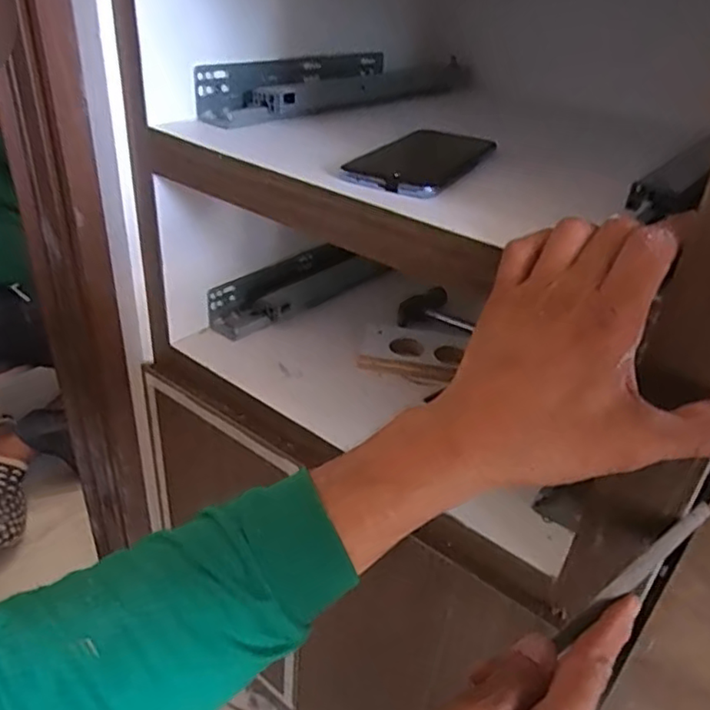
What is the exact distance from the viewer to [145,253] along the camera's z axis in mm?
590

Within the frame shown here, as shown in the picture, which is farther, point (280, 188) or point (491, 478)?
point (280, 188)

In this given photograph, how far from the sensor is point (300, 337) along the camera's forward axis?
647mm

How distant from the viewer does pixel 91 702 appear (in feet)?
0.842

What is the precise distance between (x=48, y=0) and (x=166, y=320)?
11.20 inches

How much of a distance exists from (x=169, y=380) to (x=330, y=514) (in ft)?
1.256

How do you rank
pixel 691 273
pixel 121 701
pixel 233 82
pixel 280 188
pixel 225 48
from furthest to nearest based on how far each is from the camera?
pixel 225 48
pixel 233 82
pixel 280 188
pixel 691 273
pixel 121 701

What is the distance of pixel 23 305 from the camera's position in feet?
3.306

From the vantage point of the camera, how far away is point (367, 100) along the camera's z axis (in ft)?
2.071

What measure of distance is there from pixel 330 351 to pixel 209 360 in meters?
0.122

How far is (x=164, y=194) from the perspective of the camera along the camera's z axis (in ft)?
1.770

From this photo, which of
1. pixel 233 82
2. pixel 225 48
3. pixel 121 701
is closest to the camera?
pixel 121 701

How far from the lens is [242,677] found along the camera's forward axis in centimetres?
28.5

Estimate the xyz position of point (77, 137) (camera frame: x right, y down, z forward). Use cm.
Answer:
(-24.8, -19.5, 54.5)

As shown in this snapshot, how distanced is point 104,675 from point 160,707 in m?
0.029

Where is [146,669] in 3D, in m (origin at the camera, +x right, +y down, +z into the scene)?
(-0.089, 0.135, 0.264)

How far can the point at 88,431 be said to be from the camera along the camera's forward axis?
2.396 feet

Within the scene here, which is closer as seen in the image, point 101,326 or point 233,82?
point 233,82

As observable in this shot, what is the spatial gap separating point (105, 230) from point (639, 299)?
19.41 inches

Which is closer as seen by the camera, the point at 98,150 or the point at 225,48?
the point at 98,150

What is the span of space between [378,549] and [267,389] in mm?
307

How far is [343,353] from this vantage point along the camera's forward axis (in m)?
0.622

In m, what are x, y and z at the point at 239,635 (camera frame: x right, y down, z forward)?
(-0.051, 0.125, 0.274)
